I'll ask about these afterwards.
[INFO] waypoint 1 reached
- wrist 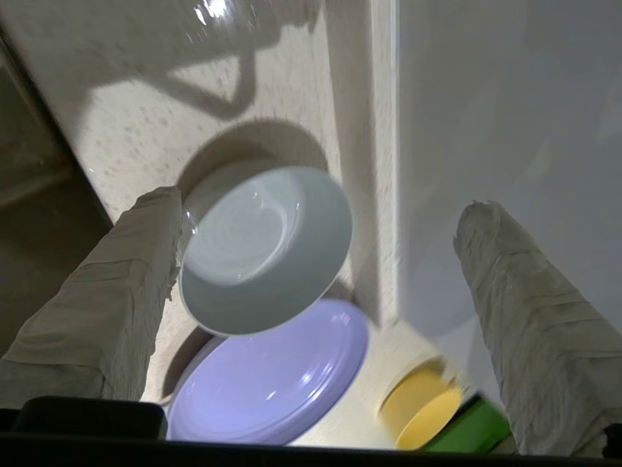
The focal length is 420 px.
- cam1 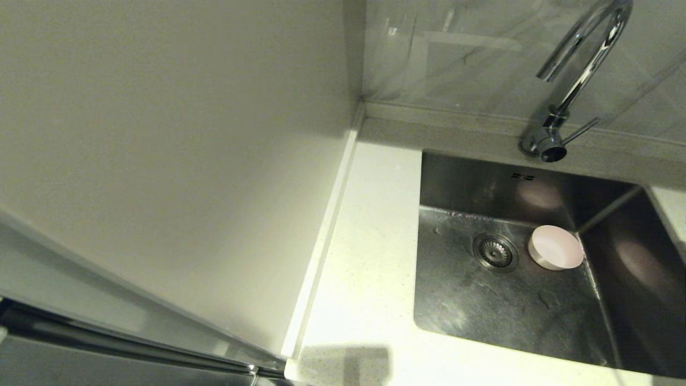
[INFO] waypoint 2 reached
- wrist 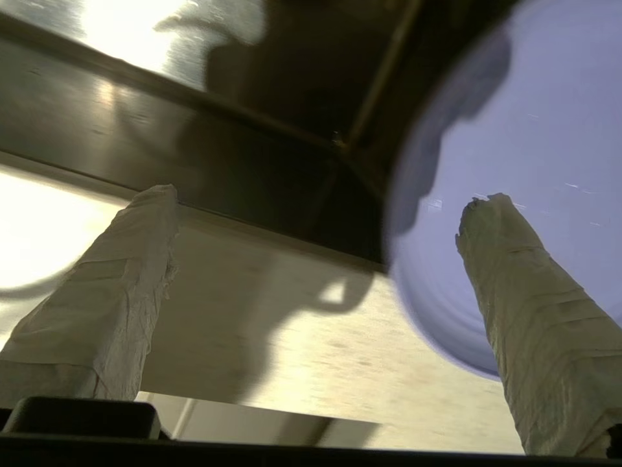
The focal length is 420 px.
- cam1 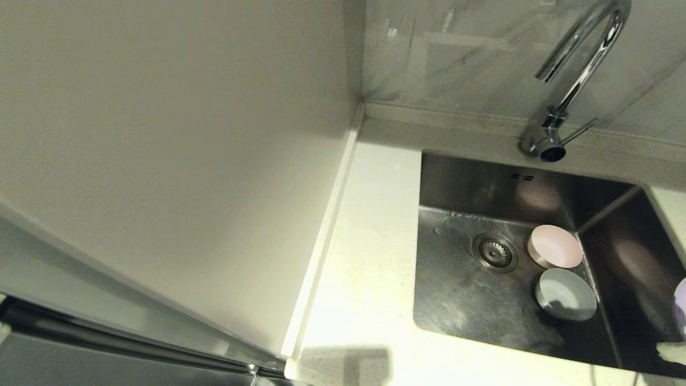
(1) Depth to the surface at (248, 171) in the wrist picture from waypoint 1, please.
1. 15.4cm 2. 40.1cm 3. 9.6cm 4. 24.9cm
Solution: 4.
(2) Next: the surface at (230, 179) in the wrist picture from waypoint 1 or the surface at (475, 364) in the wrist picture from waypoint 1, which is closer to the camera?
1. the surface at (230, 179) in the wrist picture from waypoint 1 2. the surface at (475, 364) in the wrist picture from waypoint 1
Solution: 1.
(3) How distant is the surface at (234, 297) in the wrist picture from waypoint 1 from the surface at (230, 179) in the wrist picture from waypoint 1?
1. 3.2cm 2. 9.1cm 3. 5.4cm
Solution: 2.
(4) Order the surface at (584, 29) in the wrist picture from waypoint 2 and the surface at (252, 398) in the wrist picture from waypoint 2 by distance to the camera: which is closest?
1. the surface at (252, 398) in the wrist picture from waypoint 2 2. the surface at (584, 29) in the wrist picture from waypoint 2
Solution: 2.
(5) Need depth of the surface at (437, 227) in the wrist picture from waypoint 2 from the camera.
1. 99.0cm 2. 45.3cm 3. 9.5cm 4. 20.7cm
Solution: 4.
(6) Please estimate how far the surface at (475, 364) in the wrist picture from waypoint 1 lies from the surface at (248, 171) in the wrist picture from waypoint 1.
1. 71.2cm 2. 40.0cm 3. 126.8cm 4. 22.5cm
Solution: 4.
